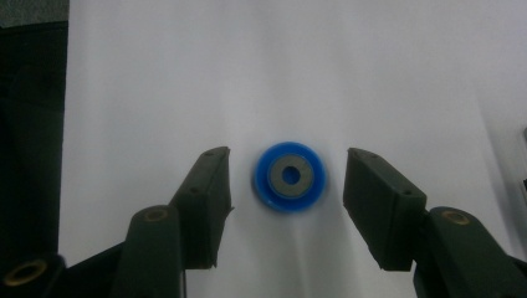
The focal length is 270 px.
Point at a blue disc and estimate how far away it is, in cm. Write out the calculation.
Position in the image: (290, 173)
Edge pixels: (254, 176), (325, 176)
Size in the image = 325 - 254 = 71 px
Real size ≈ 3.0 cm
Distance = focal length × real size / size in the image = 270 × 3.0 / 71 = 11.4 cm
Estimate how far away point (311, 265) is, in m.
0.112
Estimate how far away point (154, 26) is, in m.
0.138
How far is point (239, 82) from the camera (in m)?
0.131
